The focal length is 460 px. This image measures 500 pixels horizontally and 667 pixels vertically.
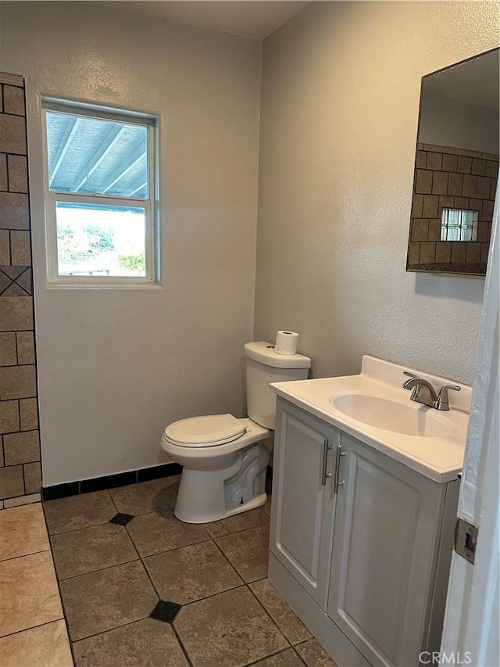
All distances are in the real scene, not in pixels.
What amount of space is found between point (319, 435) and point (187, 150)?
5.81 feet

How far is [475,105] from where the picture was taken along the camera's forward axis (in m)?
1.47

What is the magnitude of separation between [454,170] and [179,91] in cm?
159

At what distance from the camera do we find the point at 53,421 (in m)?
2.45

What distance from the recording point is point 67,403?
8.12 ft

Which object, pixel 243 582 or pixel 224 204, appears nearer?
pixel 243 582

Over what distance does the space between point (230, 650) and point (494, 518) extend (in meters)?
1.39

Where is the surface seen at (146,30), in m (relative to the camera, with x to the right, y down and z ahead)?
(-0.53, -1.54, 2.35)

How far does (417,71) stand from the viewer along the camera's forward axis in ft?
5.48

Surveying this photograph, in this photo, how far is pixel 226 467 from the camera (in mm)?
2332

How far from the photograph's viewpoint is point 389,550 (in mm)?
1286

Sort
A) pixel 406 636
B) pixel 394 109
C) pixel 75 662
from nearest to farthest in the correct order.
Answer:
pixel 406 636
pixel 75 662
pixel 394 109

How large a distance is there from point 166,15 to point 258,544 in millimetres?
2652

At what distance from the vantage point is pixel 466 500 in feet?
1.98

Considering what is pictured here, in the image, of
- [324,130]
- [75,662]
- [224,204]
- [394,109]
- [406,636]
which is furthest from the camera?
[224,204]

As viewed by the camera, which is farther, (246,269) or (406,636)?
(246,269)

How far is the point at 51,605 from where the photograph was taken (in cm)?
175

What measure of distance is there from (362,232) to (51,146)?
161cm

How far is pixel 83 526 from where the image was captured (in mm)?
2268

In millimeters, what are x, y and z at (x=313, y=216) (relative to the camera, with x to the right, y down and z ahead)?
(314, -573, 2268)

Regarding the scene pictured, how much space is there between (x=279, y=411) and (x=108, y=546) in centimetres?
107

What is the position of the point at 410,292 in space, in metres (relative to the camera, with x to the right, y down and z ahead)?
(0.61, -0.16, 1.76)

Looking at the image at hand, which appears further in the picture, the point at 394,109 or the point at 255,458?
the point at 255,458
